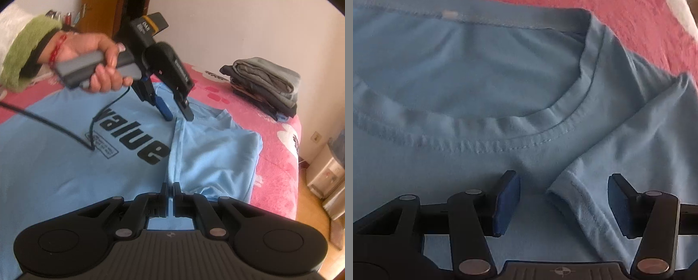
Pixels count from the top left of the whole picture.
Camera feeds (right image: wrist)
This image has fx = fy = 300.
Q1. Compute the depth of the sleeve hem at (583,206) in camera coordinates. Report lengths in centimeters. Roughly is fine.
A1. 16 centimeters.

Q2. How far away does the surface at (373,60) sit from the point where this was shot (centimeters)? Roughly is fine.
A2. 14 centimeters.

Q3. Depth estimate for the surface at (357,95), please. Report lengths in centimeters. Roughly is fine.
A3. 13 centimeters.

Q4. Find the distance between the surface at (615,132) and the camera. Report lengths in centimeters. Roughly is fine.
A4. 19 centimeters.

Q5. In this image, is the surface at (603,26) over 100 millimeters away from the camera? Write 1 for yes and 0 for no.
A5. 1

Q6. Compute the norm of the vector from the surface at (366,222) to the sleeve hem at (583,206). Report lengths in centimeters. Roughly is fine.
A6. 11 centimeters.

